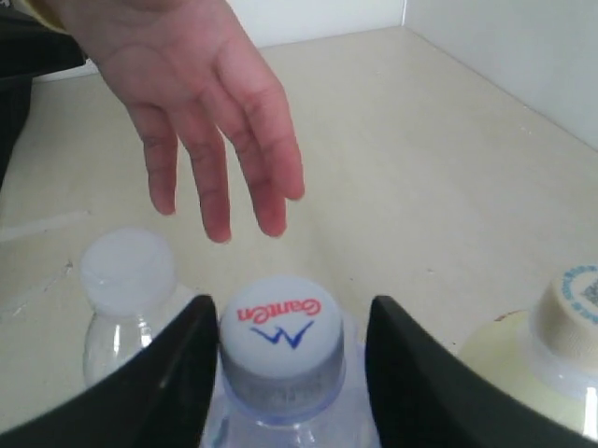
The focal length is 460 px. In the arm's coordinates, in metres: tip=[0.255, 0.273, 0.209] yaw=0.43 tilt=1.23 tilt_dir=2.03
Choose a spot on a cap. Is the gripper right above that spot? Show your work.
Cap: pixel (281, 341)
Where the gripper would land: (295, 327)
Offset right in the image ≈ -0.003 m
Offset up in the image ≈ -0.006 m
Image right, in the arm's axes = (cos(yaw), sin(yaw)) = (cos(0.43), sin(0.43)) = (0.909, 0.417)
Image up, in the arm's axes = (-sin(yaw), cos(yaw)) = (-0.417, 0.909)
Move = offset right × image right + offset up × image up = -0.003 × (0.909, 0.417) + (-0.006) × (-0.417, 0.909) = (0.000, -0.007) m
Target = tip + move = (0.255, 0.273) + (0.000, -0.007) = (0.255, 0.266) m
Distance to move = √(0.000² + (-0.007)²) = 0.007 m
Lined up (within 0.02 m)? 0.007 < 0.02, so yes
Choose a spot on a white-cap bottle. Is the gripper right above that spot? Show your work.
White-cap bottle: pixel (126, 271)
Where the gripper would land: (295, 327)
Offset right in the image ≈ -0.061 m
Offset up in the image ≈ 0.041 m
Image right, in the arm's axes = (cos(yaw), sin(yaw)) = (cos(0.43), sin(0.43)) = (0.909, 0.417)
Image up, in the arm's axes = (-sin(yaw), cos(yaw)) = (-0.417, 0.909)
Move = offset right × image right + offset up × image up = -0.061 × (0.909, 0.417) + 0.041 × (-0.417, 0.909) = (-0.073, 0.012) m
Target = tip + move = (0.255, 0.273) + (-0.073, 0.012) = (0.182, 0.285) m
Distance to move = √((-0.073)² + 0.012²) = 0.074 m
Lined up (within 0.02 m)? 0.074 ≥ 0.02, so no
